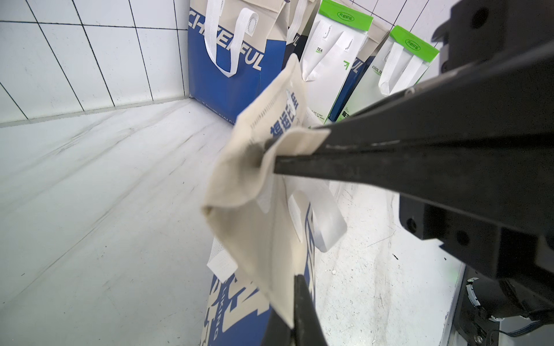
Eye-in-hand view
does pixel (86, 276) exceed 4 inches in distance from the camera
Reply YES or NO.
YES
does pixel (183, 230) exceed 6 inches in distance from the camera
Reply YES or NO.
YES
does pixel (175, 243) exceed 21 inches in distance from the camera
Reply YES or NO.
NO
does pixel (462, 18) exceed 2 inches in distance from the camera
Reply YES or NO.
YES
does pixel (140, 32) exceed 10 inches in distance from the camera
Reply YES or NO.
YES
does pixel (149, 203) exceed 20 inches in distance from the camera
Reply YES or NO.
NO
